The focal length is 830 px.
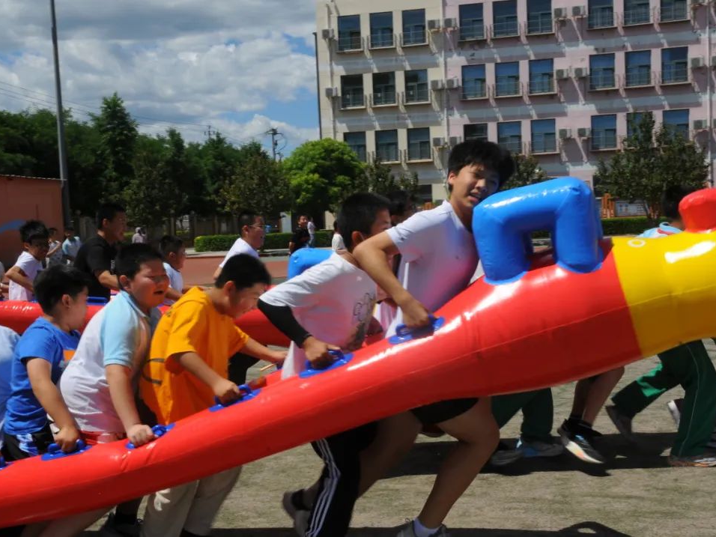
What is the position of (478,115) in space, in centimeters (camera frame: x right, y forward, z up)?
(673, 4595, 849)

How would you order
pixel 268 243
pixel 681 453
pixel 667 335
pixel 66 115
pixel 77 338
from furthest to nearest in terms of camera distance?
pixel 66 115
pixel 268 243
pixel 681 453
pixel 77 338
pixel 667 335

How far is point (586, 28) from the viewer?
43902 millimetres

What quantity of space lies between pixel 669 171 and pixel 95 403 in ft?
127

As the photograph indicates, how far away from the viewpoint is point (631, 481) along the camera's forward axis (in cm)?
491

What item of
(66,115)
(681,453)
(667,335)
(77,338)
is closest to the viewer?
(667,335)

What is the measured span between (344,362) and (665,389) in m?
2.83

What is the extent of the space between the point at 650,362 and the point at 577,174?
37.6 metres

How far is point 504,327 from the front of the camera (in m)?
3.42

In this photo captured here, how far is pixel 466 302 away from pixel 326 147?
1733 inches

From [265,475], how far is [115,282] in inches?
85.5

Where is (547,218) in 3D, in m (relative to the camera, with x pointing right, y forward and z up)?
(0.80, 3.47, 0.21)

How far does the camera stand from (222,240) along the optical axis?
44.2m

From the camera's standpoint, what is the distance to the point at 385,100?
155ft

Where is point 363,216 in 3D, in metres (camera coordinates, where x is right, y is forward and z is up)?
(0.03, 3.99, 0.25)

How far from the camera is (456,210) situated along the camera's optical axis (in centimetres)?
380

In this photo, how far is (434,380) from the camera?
3.49m

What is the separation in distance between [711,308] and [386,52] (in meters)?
45.1

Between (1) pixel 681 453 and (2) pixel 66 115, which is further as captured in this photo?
(2) pixel 66 115

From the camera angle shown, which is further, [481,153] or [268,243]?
[268,243]

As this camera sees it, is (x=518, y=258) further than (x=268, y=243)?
No

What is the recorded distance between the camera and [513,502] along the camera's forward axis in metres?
4.66

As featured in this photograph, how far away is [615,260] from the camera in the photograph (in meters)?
3.44
